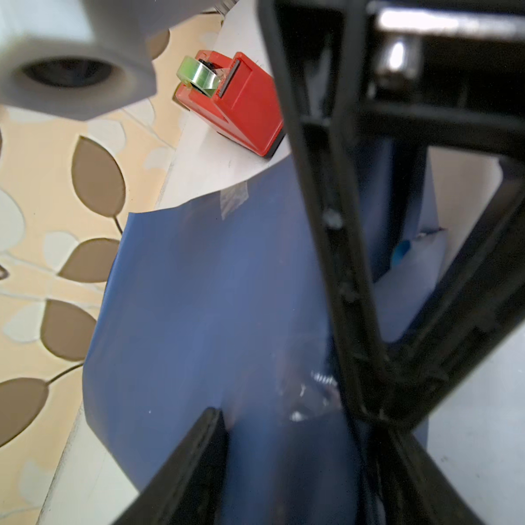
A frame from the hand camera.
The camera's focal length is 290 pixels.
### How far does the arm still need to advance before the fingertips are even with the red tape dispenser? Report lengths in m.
0.22m

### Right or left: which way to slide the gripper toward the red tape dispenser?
left

